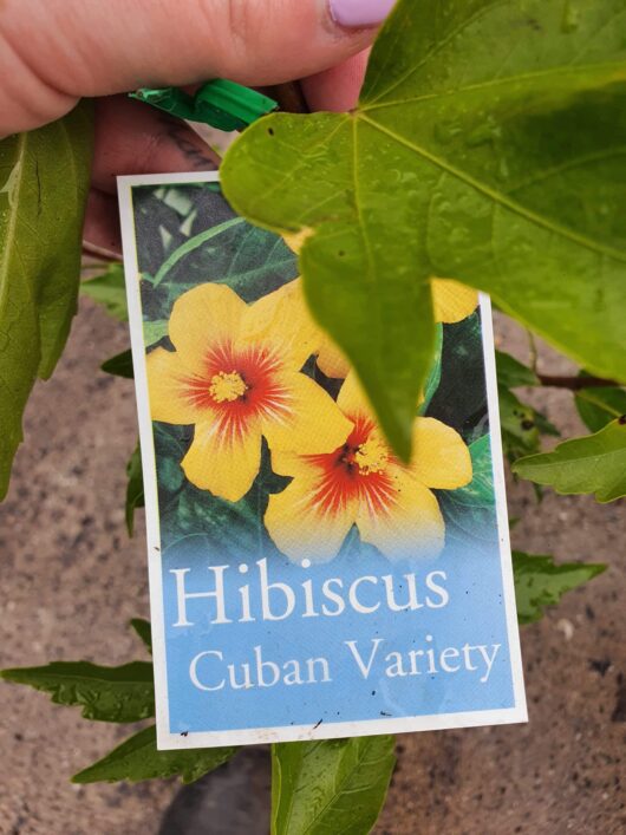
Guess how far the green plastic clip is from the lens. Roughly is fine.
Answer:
241mm
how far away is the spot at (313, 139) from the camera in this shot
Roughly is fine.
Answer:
199mm
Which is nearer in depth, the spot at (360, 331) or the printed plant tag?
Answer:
the spot at (360, 331)
